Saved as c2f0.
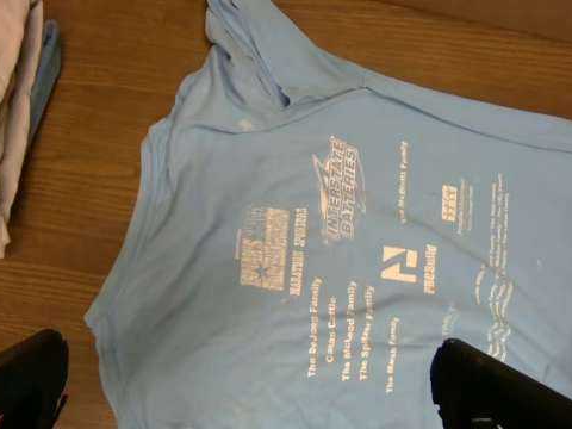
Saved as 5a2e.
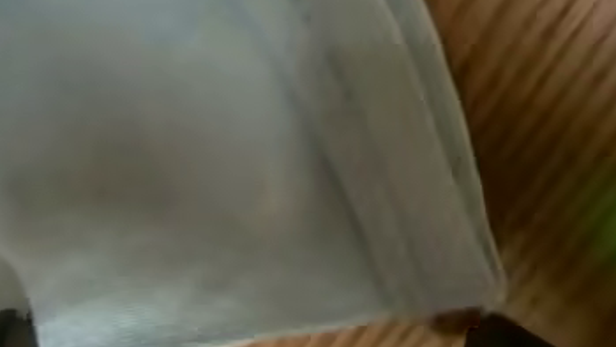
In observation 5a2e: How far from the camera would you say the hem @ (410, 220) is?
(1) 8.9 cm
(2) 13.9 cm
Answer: 1
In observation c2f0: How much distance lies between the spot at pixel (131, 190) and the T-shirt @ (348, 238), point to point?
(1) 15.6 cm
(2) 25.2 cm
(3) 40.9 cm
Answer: 2
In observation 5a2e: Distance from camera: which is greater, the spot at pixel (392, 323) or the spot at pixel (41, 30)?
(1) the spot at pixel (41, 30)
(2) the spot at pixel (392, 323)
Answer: 2
